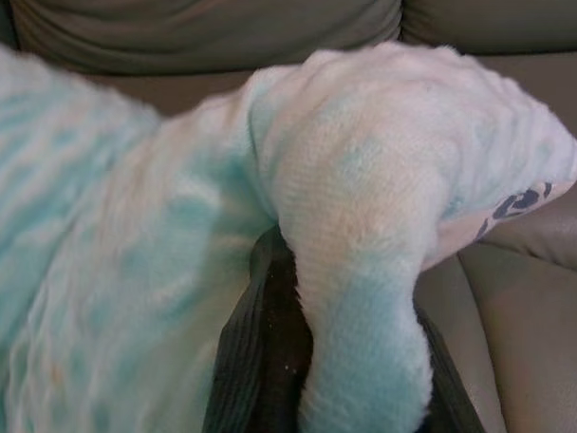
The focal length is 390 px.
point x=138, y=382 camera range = 8.9cm
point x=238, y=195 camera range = 10.0cm
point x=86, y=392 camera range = 9.6cm
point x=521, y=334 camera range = 29.5cm
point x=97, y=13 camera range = 45.7cm
